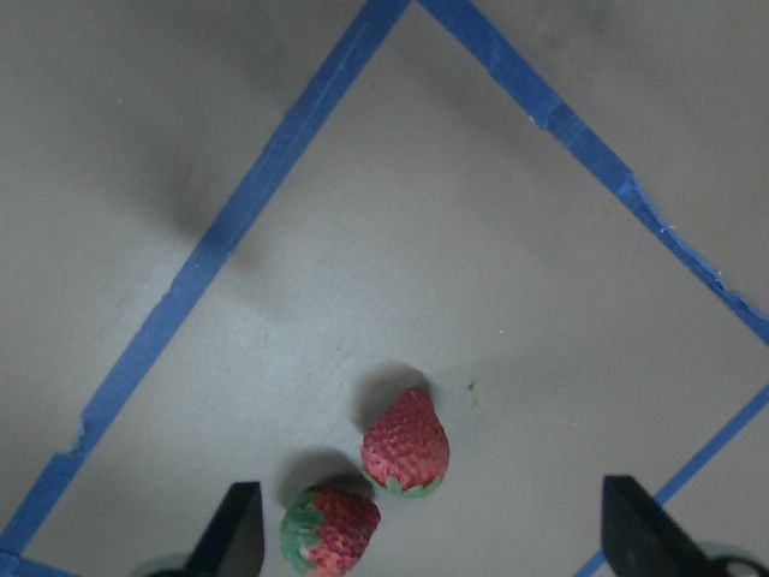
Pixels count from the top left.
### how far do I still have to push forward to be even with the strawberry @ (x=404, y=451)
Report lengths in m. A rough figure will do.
about 0.03 m

